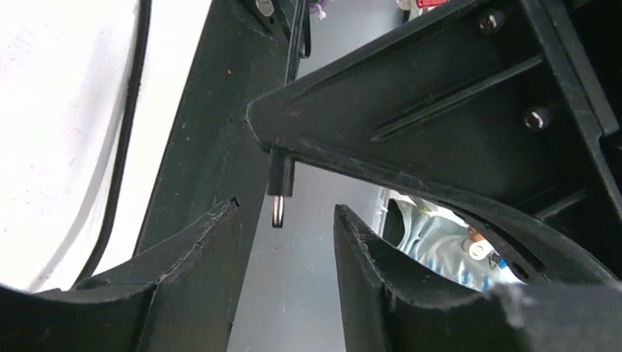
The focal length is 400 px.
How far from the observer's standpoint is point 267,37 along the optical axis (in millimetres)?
364

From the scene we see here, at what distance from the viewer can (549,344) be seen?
0.102 feet

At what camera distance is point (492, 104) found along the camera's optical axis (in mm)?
108

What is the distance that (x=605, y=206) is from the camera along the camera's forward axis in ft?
0.337

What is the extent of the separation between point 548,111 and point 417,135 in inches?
1.31

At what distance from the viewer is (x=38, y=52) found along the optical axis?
0.191m

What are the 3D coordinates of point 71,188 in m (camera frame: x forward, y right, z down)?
(0.216, -0.133, 0.007)

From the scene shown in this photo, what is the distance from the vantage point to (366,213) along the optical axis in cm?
69.1

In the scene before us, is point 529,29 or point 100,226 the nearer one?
point 529,29

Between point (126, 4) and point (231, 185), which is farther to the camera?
point (231, 185)

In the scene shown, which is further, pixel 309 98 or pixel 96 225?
pixel 96 225

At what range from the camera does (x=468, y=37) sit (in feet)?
0.350

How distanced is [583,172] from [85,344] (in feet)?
0.375

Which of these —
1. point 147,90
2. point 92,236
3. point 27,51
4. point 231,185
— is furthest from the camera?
point 231,185

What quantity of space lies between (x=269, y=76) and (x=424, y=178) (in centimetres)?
28.9

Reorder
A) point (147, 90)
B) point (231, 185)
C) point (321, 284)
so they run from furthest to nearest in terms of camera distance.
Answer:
1. point (321, 284)
2. point (231, 185)
3. point (147, 90)

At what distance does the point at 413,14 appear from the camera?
0.750 meters

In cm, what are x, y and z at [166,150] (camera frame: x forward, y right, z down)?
(27.4, -10.2, -1.8)

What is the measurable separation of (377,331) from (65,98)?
20.8cm

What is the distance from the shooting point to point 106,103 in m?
0.228

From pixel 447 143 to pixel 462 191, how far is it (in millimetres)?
14

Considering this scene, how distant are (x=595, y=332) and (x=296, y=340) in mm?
508

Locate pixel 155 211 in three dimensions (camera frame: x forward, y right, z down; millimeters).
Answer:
(271, -108, 24)
